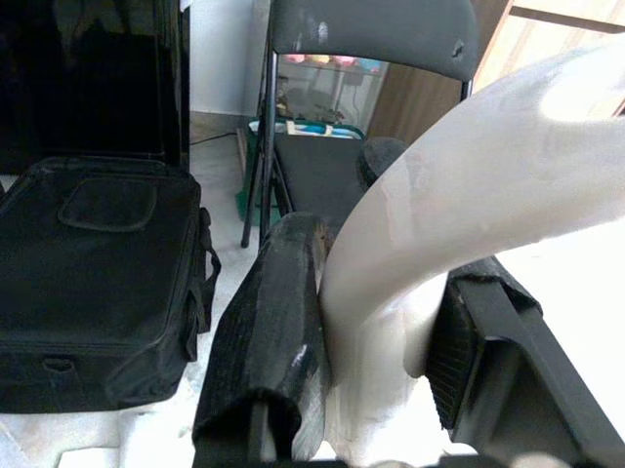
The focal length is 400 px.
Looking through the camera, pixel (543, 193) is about 0.064 m away.
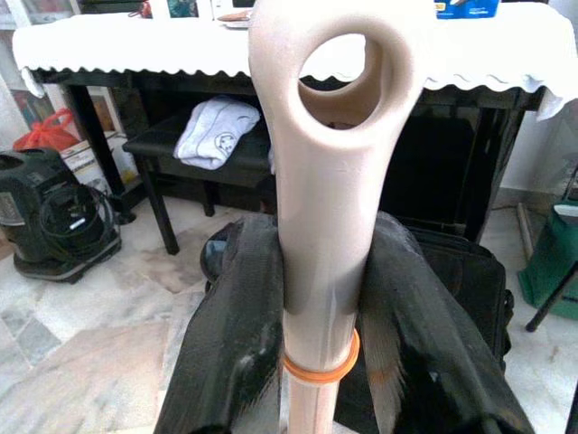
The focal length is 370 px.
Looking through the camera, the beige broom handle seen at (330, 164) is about 0.063 m away.
